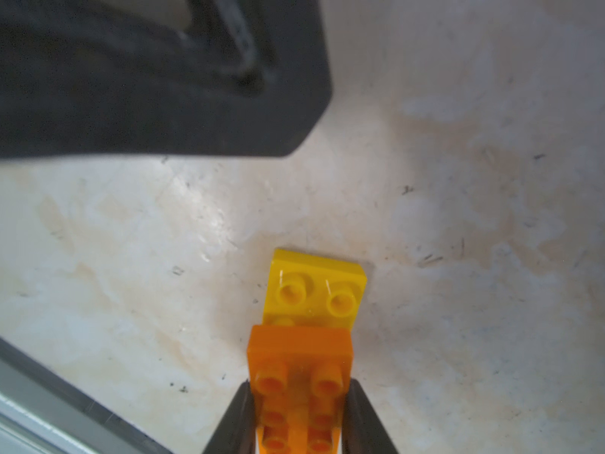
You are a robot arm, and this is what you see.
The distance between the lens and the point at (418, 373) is 10.6 centimeters.
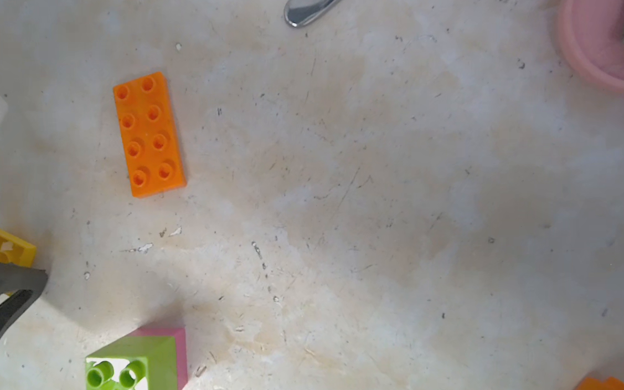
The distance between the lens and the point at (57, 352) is 20.1 centimeters.
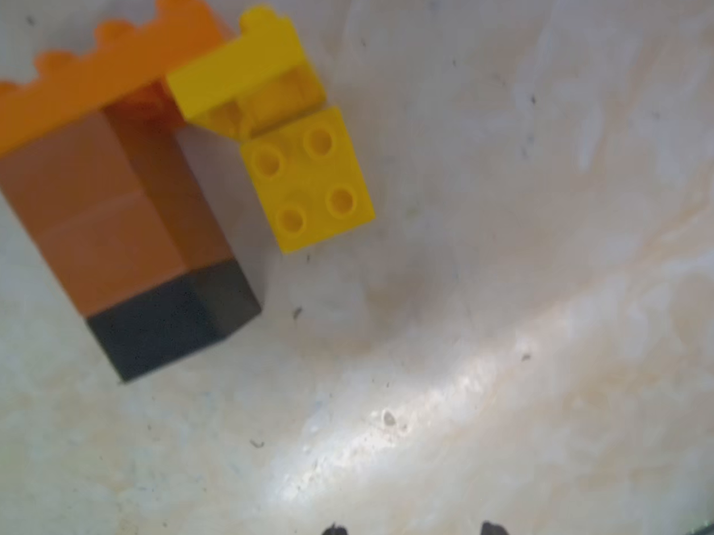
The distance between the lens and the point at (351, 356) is 13.6 centimeters.
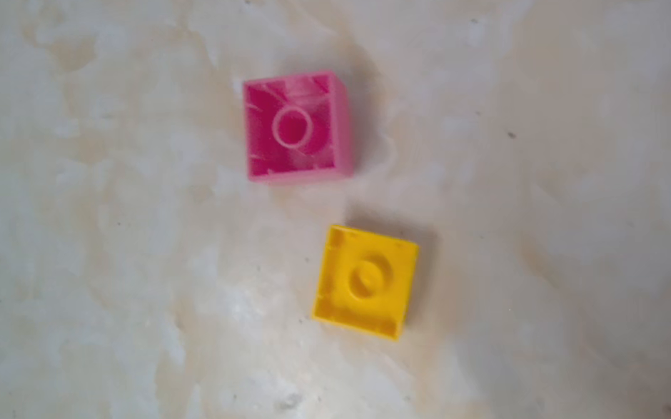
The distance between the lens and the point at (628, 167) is 15.1 centimeters.
